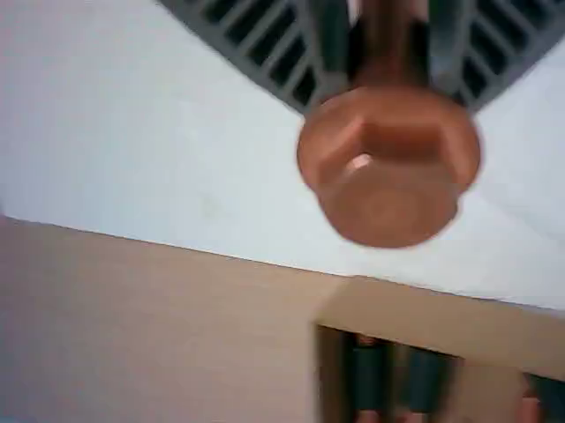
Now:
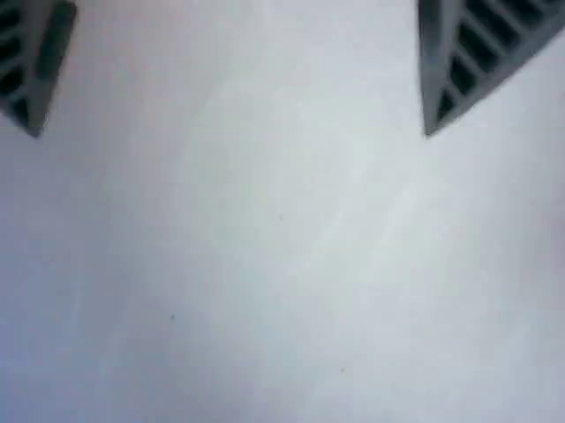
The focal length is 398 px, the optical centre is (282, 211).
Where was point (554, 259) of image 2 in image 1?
out of view
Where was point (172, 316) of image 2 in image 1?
out of view
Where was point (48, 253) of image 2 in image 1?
out of view
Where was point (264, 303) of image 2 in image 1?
out of view
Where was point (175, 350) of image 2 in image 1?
out of view
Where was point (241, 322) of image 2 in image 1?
out of view
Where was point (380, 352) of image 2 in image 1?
out of view
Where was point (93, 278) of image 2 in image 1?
out of view
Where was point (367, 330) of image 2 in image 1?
out of view
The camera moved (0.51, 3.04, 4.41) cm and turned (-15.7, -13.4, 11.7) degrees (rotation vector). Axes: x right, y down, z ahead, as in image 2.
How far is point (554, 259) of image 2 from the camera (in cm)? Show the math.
Same point in image 1: out of view, so can't triangulate
Depth ≈ 28.0 cm
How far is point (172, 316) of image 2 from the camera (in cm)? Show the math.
Same point in image 1: out of view, so can't triangulate
Depth ≈ 26.2 cm
